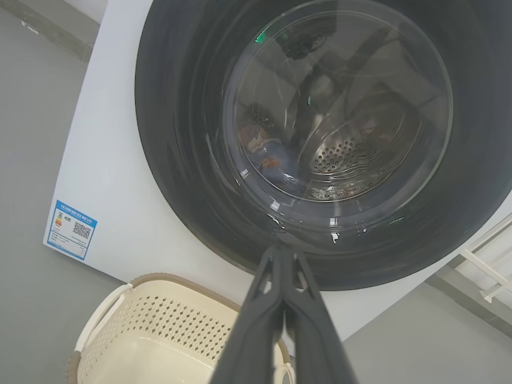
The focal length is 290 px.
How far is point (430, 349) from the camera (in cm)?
98.4
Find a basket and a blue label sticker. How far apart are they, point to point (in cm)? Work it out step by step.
Basket: pixel (157, 328), depth ≈ 47.7 cm
Blue label sticker: pixel (72, 227), depth ≈ 45.3 cm
Difference across the image ≈ 21.0 cm
Depth difference = 47.7 − 45.3 = 2.4 cm
Total distance = √(difference across the image² + depth difference²) = √(21.0² + 2.4²) = 21.1 cm
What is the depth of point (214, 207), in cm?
39.1
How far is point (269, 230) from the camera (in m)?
0.415
